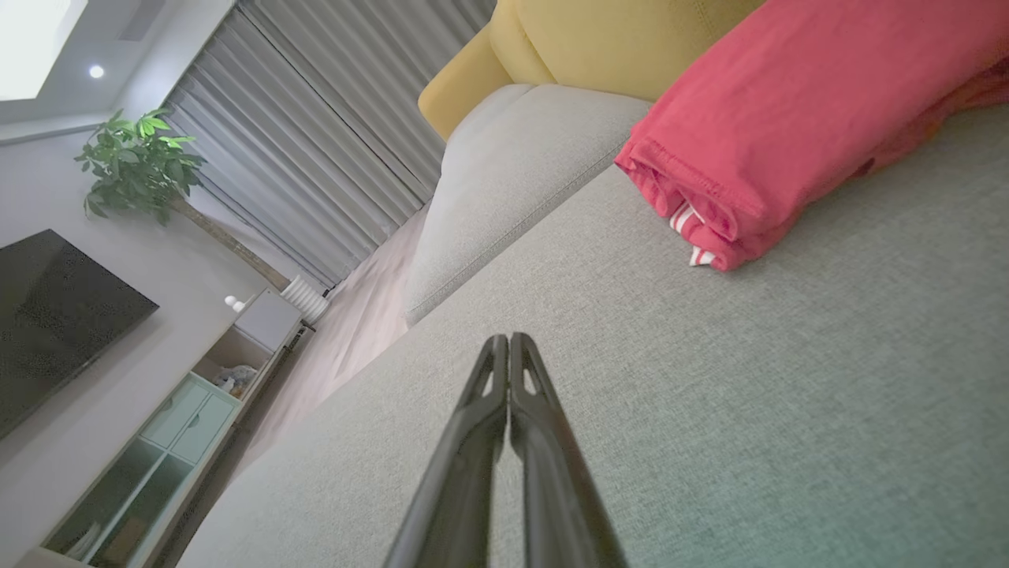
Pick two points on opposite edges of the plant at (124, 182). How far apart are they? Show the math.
Real size ≈ 81.3 cm
Edges: (96, 215), (172, 130)
Apparent size = √((172 − 96)² + (215 − 130)²) = 114 px
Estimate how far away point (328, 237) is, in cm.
378.5
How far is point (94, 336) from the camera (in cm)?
199.7
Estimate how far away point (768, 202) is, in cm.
17.1
